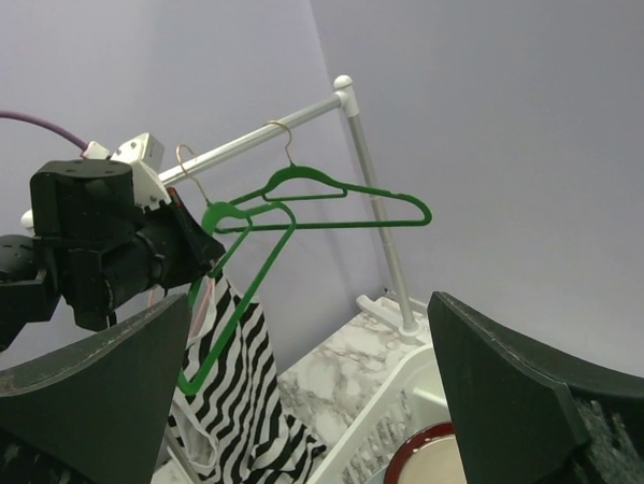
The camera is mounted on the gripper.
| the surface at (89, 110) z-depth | 25.7 in |
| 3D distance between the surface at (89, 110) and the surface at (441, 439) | 29.0 in |
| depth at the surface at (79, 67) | 24.9 in |
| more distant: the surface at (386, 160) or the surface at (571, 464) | the surface at (386, 160) |
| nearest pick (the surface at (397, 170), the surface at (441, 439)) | the surface at (441, 439) |
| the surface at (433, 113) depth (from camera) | 29.8 in |
